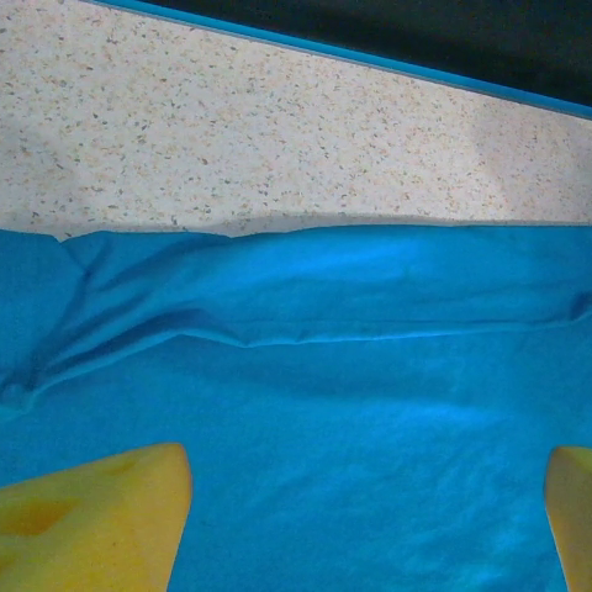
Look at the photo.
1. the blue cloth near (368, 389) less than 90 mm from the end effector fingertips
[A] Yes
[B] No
[B] No
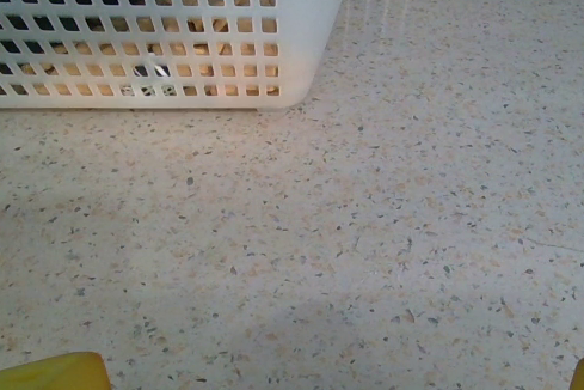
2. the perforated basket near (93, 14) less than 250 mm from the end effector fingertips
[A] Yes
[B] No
[A] Yes
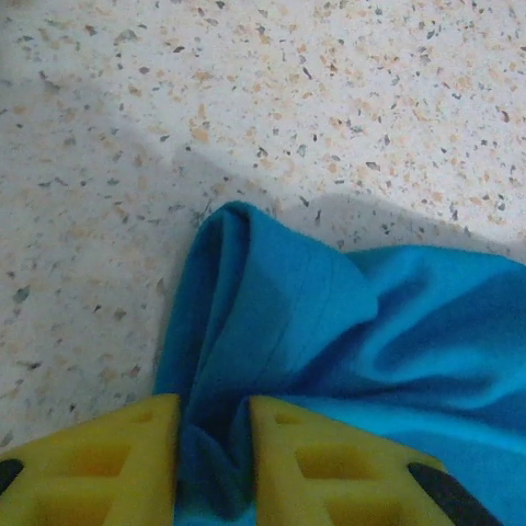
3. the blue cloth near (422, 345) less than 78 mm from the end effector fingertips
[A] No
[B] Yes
[B] Yes
